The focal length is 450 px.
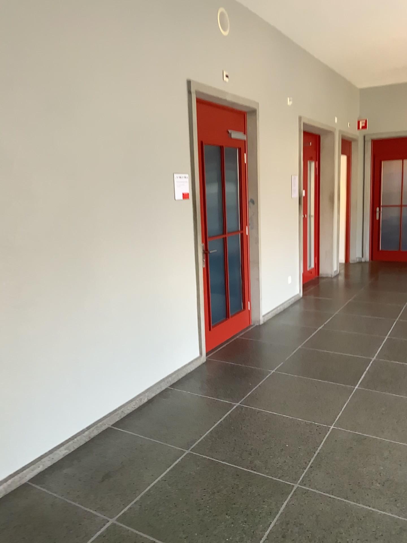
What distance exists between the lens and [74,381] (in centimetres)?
286

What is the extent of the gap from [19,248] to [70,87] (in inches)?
40.4

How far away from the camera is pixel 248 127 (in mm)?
4859

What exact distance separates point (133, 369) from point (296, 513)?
158 cm

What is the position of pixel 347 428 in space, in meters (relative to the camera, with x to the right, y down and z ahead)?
(0.94, 1.05, 2.92)

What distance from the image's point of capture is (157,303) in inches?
141

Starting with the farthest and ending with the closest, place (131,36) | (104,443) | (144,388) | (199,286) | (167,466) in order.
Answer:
1. (199,286)
2. (144,388)
3. (131,36)
4. (104,443)
5. (167,466)

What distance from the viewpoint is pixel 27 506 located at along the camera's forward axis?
2289mm

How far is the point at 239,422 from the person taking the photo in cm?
306

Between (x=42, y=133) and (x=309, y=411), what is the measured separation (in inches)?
98.1

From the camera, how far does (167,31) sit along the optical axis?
3514mm

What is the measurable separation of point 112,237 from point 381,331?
3198mm

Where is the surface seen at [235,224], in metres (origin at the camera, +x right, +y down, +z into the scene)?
(0.35, -0.44, 4.88)

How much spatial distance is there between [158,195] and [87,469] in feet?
6.54

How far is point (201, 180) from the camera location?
13.3 feet

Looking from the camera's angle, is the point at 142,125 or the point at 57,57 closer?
the point at 57,57

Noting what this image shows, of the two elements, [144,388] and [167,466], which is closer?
[167,466]

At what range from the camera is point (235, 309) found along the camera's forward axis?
4941 millimetres

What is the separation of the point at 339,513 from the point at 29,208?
2235mm

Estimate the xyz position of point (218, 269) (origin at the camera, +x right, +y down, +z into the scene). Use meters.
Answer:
(0.16, 0.04, 4.55)

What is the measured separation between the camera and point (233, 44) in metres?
4.48

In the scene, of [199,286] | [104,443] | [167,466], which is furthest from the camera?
[199,286]

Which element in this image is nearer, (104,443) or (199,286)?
(104,443)
